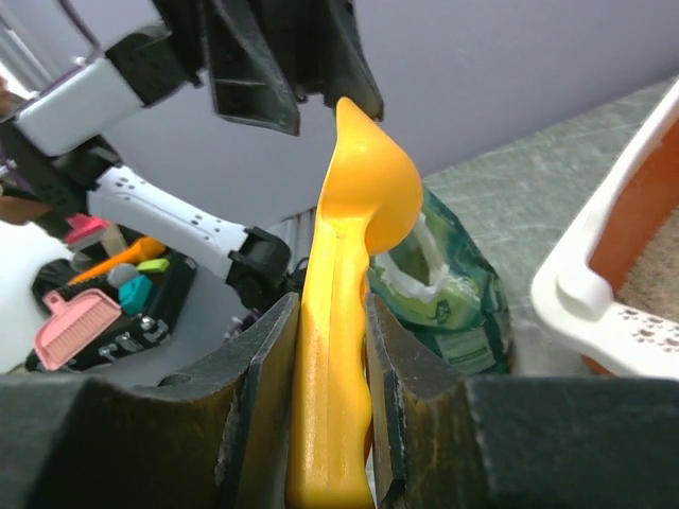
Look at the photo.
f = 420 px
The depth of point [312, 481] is 96 mm.
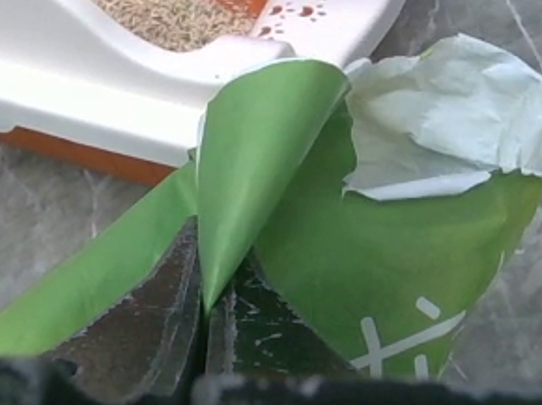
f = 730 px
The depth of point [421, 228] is 176 mm.
